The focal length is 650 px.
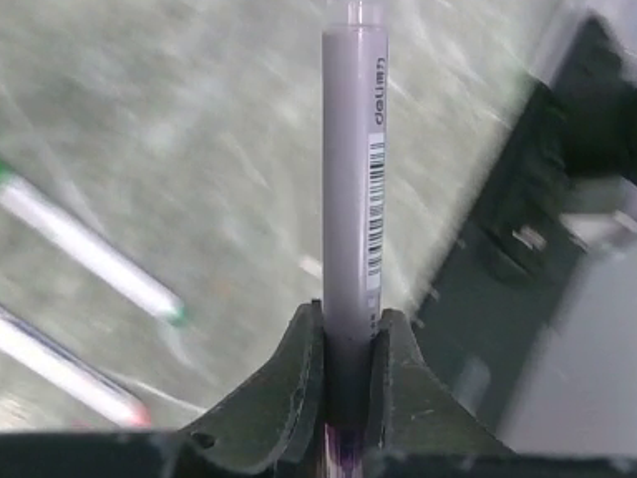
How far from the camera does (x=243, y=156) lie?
0.326 meters

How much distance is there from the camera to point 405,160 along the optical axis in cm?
38.2

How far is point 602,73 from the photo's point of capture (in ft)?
1.526

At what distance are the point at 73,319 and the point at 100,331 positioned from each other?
0.040 ft

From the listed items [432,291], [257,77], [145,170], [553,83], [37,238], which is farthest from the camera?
[553,83]

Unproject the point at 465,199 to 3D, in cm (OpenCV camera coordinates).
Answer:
(9.4, -2.5, 41.0)

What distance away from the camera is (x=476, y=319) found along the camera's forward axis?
415 mm

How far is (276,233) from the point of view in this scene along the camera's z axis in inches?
13.27

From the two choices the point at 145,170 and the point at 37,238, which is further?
the point at 145,170

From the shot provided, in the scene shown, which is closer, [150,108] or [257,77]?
[150,108]

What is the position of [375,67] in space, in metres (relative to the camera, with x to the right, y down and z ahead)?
(0.010, -0.029, 0.110)

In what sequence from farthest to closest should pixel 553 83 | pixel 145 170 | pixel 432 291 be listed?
pixel 553 83 > pixel 432 291 > pixel 145 170

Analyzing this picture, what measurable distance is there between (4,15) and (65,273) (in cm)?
10.5

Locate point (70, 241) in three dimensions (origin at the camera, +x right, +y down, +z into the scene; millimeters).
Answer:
(-102, 1, 279)

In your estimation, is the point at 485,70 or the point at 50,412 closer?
the point at 50,412

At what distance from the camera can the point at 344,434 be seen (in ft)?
0.409

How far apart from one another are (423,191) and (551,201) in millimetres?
112

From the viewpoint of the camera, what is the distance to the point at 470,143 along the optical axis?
1.347 feet

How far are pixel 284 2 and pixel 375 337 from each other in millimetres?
255

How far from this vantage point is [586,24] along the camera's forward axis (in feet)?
1.520

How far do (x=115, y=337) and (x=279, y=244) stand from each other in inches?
3.59

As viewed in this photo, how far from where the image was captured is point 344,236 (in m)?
0.118

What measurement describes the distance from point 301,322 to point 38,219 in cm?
17.9
